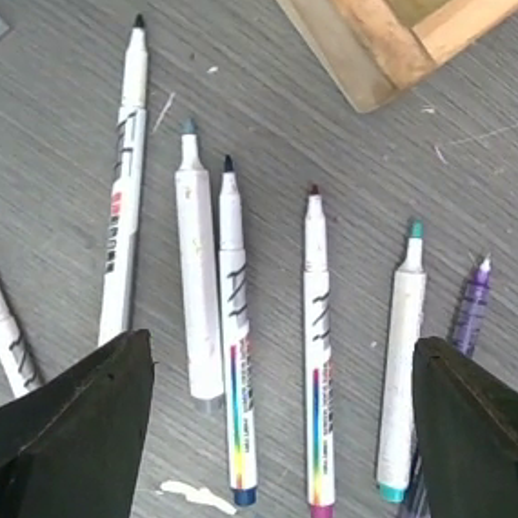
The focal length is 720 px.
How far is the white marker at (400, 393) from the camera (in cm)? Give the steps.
Actual size ≈ 11.2 cm
Edges: (391, 500), (415, 221)
Apparent size = √((415 − 391)² + (500 − 221)²) = 280 px
Distance from the camera = focal length × actual size ÷ apparent size = 720 × 11.2 ÷ 280 = 28.8 cm
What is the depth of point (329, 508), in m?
0.282
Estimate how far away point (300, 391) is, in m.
0.286
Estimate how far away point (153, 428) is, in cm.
27.8
